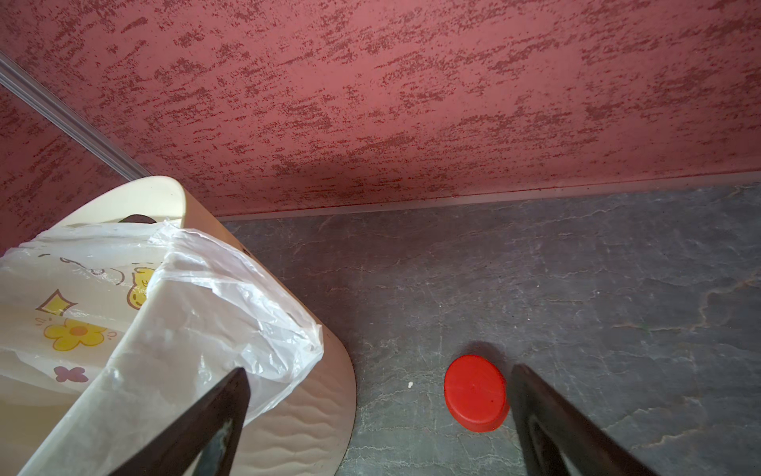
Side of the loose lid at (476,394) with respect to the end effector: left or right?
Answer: right
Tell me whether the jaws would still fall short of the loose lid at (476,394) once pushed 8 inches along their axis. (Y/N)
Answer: N
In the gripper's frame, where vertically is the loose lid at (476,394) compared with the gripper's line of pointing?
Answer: down by 7.3 inches
